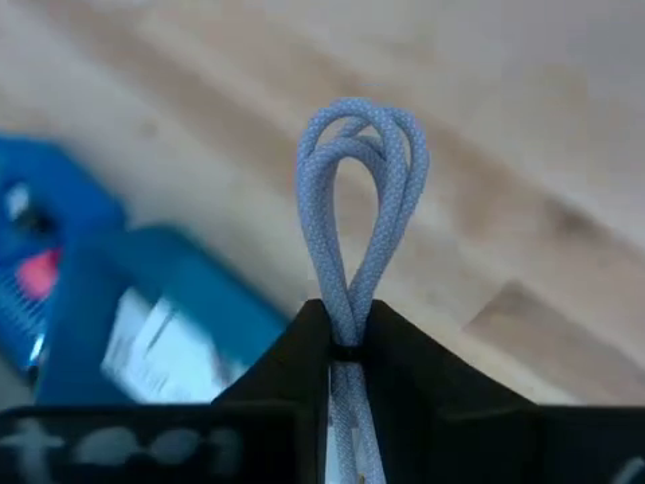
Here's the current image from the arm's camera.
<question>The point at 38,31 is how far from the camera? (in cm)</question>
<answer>30.3 centimeters</answer>
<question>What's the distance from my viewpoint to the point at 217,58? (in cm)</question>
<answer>25.1 centimeters</answer>
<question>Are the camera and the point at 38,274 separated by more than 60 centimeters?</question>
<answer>no</answer>
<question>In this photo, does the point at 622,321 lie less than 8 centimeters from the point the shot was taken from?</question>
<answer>no</answer>
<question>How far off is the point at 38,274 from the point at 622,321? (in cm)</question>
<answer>38.1 centimeters</answer>
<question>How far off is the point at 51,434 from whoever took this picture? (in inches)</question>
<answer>1.3 inches</answer>
